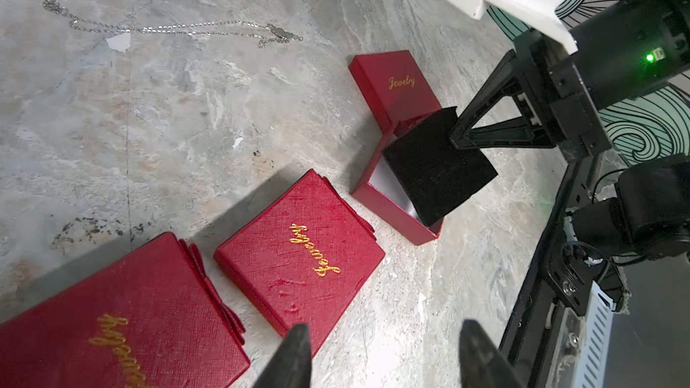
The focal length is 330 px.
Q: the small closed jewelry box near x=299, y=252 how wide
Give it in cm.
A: 8.9 cm
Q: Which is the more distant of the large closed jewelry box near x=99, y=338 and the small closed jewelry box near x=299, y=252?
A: the small closed jewelry box
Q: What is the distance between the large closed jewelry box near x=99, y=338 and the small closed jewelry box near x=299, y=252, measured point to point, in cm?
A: 10.3 cm
